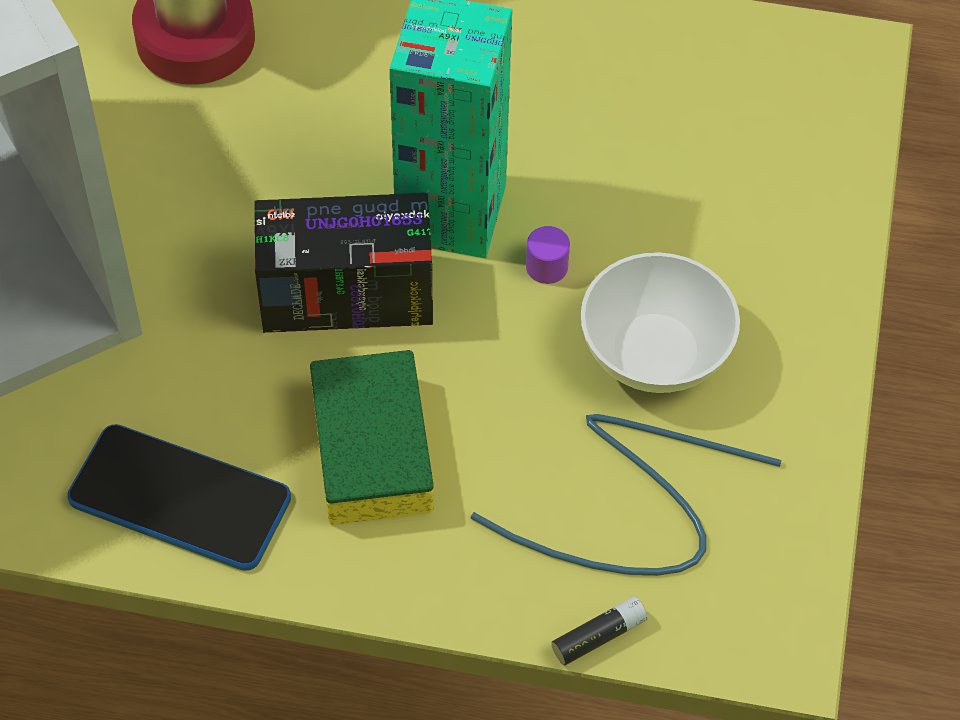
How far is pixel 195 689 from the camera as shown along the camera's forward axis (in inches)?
81.87

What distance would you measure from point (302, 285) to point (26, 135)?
0.758 feet

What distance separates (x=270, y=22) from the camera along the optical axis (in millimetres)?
1723

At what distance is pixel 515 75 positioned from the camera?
5.565ft

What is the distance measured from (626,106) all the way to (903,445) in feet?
2.32

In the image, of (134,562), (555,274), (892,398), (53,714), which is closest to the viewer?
(134,562)

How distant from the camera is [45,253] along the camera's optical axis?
1578mm

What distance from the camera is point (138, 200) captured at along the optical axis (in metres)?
1.63

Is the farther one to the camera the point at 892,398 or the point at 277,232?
the point at 892,398

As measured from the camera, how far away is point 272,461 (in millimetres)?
1505

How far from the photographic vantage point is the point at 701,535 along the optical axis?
1.47m

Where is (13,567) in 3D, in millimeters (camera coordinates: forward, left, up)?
(1458, 317, -141)

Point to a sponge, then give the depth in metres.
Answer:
[372,437], 1.473 metres

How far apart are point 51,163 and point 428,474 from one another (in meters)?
0.34

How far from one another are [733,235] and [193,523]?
1.515ft

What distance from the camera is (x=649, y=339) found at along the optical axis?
61.36 inches

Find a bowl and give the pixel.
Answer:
[659, 321]

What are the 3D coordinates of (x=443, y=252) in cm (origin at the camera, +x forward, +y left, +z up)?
(160.3, 2.7, 8.0)

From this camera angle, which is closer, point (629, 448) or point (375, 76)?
point (629, 448)
